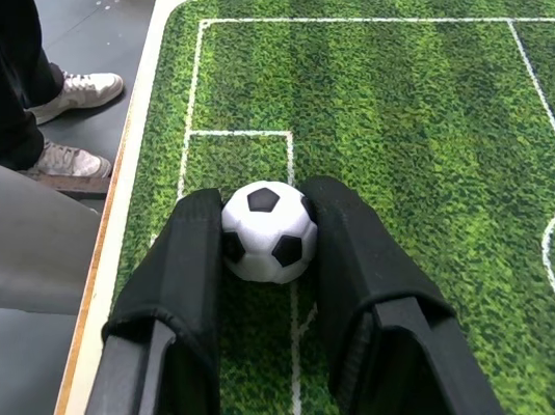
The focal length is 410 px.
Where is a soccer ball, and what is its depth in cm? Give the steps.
Location: (270, 231)
Edges: (269, 182), (269, 282)
Size in the image = 282 − 182 = 100 px
Actual size ≈ 2.0 cm
Depth = focal length × actual size / size in the image = 410 × 2.0 / 100 = 8.2 cm
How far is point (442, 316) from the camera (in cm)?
5.9
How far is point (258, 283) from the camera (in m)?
0.092
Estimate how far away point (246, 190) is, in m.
0.085
